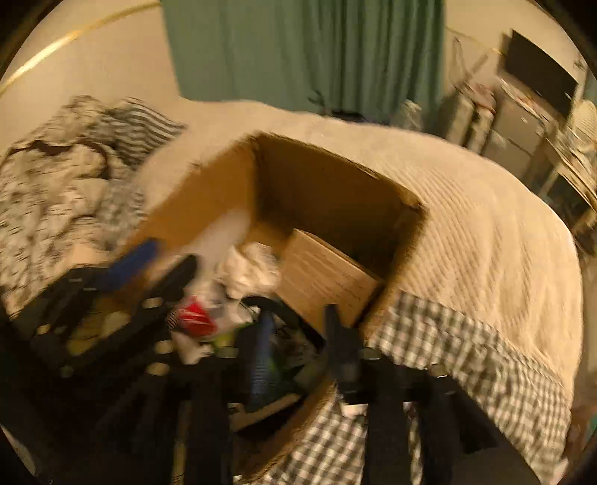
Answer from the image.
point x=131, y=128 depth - 377 millimetres
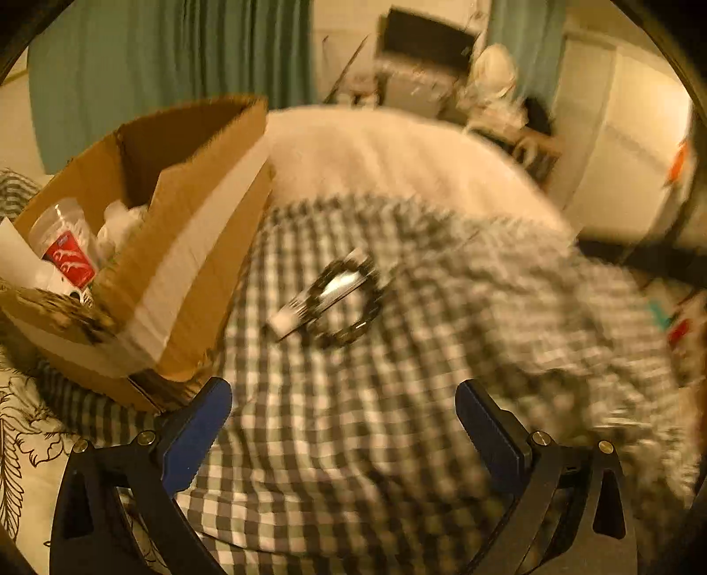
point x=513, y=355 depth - 166 millimetres
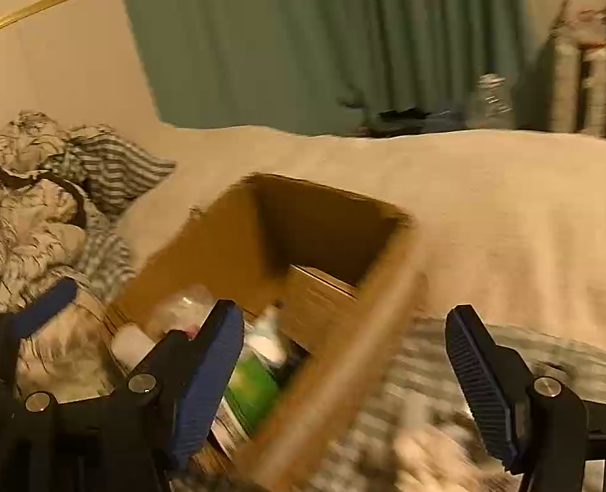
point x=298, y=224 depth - 453 millimetres
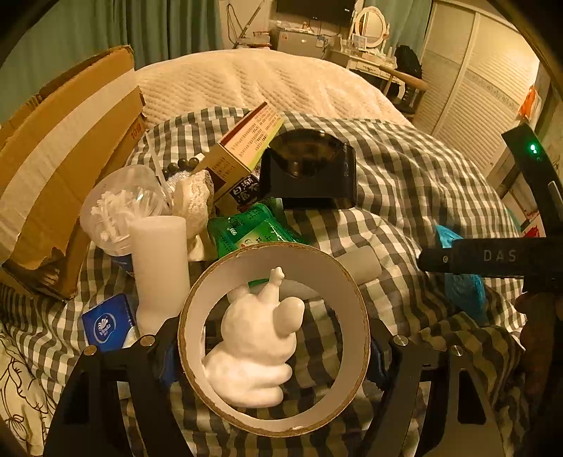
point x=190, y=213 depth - 114 millimetres
